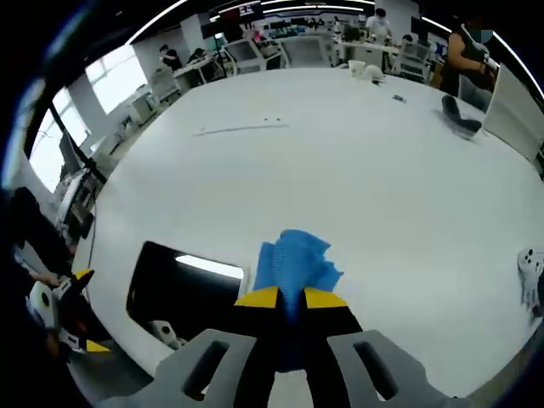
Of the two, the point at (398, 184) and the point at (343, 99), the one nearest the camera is the point at (398, 184).
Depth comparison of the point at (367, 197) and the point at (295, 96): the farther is the point at (295, 96).
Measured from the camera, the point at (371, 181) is 0.27 m away.
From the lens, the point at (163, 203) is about 0.32 m away.
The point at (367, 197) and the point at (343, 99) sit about 0.36 m from each other.
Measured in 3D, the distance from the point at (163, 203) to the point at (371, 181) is 0.40 m.
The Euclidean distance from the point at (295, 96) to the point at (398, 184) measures 0.41 m.
